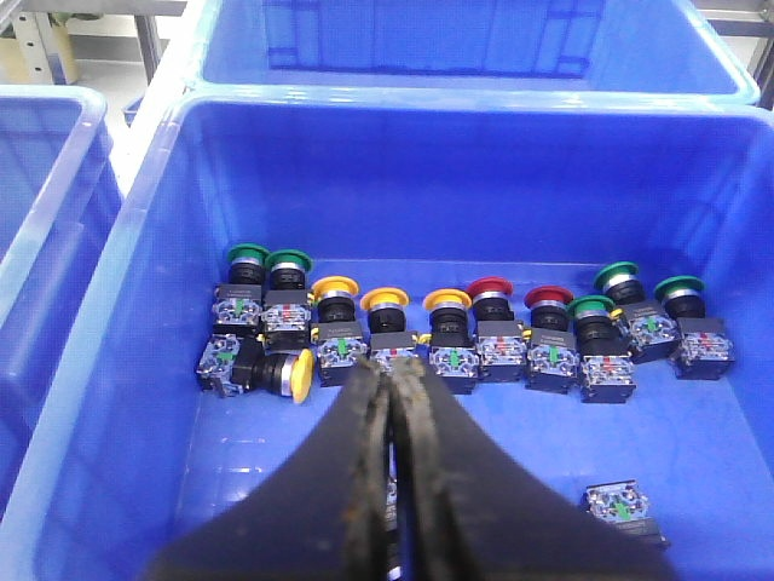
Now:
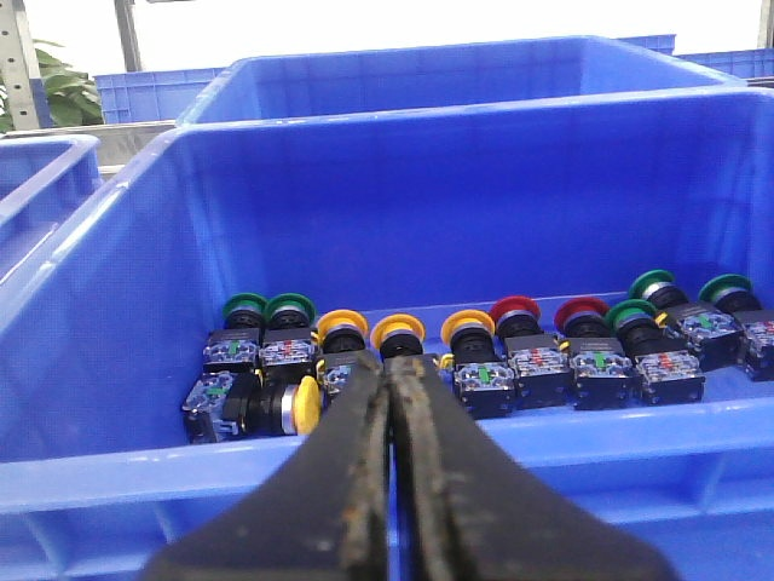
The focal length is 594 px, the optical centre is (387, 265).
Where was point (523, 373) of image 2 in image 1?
[487, 361]
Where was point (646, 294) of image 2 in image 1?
[609, 284]
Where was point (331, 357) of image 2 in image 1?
[325, 328]
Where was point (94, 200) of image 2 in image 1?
[120, 229]
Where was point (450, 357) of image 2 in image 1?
[428, 337]
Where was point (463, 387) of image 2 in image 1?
[436, 370]
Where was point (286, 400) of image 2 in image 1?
[285, 369]
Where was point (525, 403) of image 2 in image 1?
[485, 380]
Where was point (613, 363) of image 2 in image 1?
[564, 359]
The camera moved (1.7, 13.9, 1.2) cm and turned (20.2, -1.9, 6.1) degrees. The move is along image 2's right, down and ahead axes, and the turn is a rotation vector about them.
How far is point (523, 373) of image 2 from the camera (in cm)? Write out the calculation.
Match in image 1: (487, 361)
Lens distortion: small
With the camera's turn undone = (487, 361) rotated by (-20.2, 1.9, -6.1) degrees = (545, 586)
Disparity in y = 586 - 373 = 213 px
Pixels from centre = 586 - 265 = 321 px
Depth = (focal length * move down - pixels from centre * move ahead) / disparity = (594 * 13.9 - 321 * 1.2) / 213 = (8256.6 - 385.2) / 213 = 7871.4 / 213 = 37.0 cm
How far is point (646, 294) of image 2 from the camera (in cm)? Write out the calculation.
Match in image 1: (609, 284)
Lens distortion: small
With the camera's turn undone = (609, 284) rotated by (-20.2, 1.9, -6.1) degrees = (661, 479)
Disparity in y = 479 - 294 = 185 px
Pixels from centre = 479 - 265 = 214 px
Depth = (focal length * move down - pixels from centre * move ahead) / disparity = (594 * 13.9 - 214 * 1.2) / 185 = (8256.6 - 256.8) / 185 = 7999.8 / 185 = 43.2 cm
